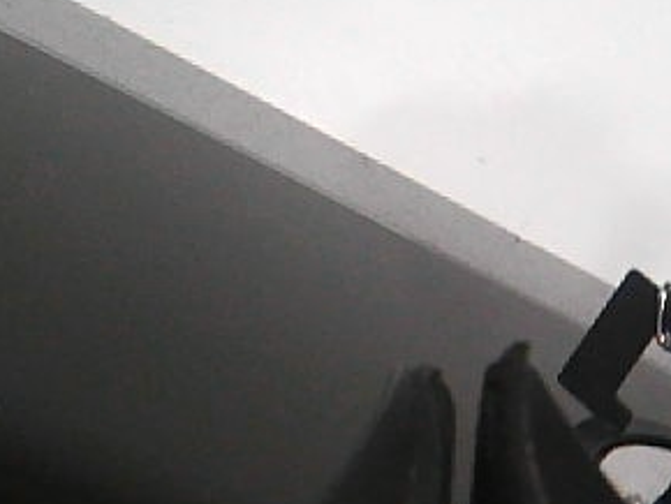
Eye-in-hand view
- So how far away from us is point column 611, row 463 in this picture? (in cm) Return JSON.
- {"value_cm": 37.7}
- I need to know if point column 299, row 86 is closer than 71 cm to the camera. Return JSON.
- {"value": true}
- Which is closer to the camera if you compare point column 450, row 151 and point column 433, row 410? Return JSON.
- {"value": "point column 433, row 410"}
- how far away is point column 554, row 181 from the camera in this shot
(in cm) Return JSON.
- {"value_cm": 57.6}
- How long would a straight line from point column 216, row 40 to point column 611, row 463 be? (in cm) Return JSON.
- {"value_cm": 28.2}
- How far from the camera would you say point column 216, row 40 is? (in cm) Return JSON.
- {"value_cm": 54.6}
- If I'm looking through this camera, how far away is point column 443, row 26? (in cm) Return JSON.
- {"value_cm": 54.2}
